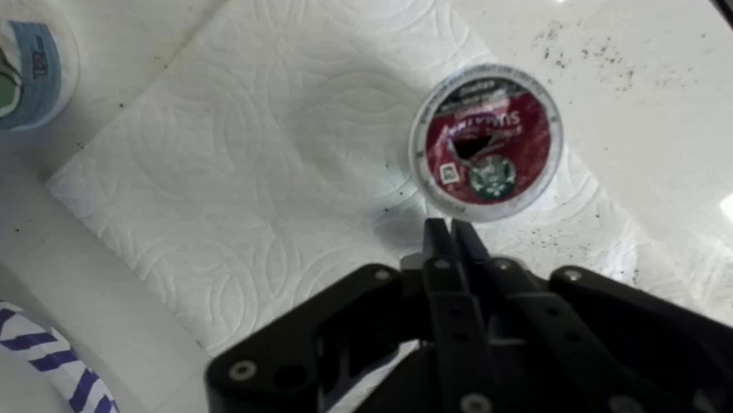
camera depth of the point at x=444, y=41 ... 0.176 metres
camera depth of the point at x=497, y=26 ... 0.176 metres
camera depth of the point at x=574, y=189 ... 0.183 metres
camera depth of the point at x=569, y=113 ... 0.180 metres
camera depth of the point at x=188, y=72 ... 0.180 metres
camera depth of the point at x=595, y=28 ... 0.176 metres
